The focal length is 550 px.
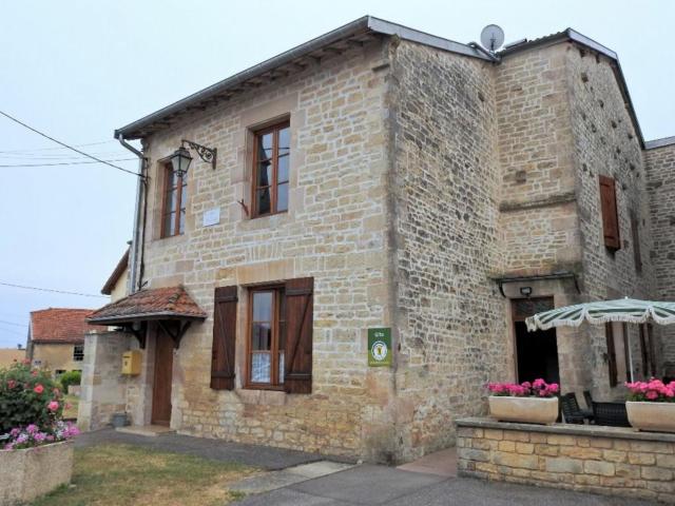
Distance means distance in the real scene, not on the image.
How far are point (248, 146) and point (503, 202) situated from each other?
4.64m

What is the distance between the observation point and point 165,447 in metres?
7.87

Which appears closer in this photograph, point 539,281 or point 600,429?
point 600,429

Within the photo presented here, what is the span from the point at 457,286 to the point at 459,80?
3.54m

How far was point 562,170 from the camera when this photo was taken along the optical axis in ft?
30.6

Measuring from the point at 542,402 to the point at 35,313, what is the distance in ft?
113

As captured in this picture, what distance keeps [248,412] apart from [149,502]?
3.06 m

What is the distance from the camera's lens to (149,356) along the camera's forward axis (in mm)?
10078

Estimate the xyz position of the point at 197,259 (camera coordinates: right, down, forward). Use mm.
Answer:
(-2410, 118, 9461)

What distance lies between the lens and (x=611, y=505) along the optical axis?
4.72 m

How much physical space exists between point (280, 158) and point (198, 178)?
188cm

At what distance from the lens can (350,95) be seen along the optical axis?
7.81m

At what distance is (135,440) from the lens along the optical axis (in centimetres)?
856

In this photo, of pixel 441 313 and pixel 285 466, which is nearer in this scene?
pixel 285 466

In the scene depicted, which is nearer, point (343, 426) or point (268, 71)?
point (343, 426)

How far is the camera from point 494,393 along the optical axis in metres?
5.96

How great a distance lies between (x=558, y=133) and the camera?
373 inches

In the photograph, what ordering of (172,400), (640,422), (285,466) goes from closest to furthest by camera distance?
(640,422), (285,466), (172,400)

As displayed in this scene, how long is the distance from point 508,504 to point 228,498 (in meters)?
2.57

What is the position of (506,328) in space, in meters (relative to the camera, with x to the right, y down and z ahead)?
(2.93, 1.30, 9.49)

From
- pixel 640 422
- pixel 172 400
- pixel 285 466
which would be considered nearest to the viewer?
pixel 640 422

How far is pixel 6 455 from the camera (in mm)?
5090

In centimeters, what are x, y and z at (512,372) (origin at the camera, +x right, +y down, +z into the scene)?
(299, 205, 940)
